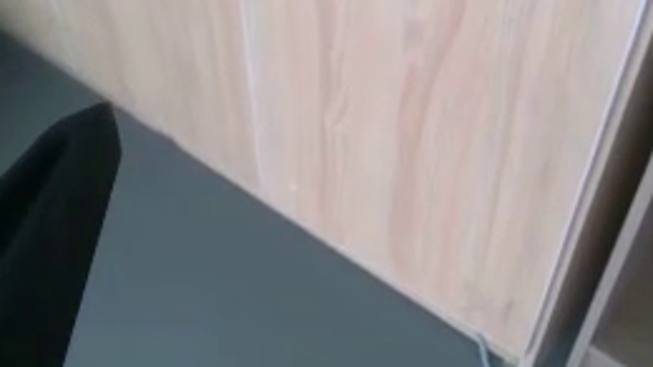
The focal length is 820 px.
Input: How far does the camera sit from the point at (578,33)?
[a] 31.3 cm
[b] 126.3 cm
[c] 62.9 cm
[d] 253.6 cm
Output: [c]
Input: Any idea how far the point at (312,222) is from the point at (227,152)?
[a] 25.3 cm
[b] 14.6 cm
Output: [b]
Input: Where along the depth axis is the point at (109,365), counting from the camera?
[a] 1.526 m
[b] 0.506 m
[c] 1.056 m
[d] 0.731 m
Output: [c]
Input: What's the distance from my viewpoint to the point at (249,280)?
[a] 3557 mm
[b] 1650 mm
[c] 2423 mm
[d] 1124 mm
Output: [d]
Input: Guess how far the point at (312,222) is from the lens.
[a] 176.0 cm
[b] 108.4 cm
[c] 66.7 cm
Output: [b]
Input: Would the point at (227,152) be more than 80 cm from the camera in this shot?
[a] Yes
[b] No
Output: [a]
